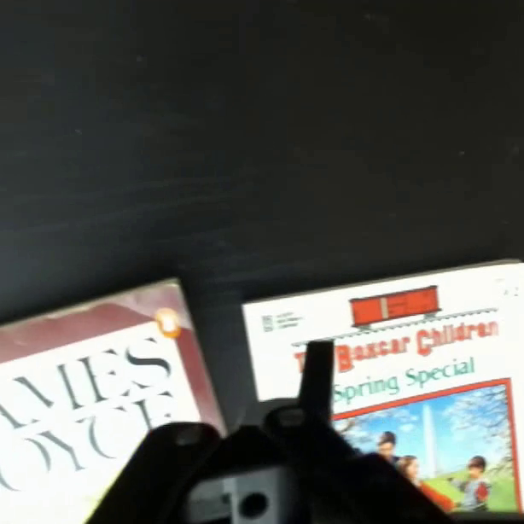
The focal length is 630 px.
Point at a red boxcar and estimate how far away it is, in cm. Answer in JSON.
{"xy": [404, 304], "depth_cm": 28.7}
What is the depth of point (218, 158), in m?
0.264
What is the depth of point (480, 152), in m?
0.304
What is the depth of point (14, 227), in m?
0.241
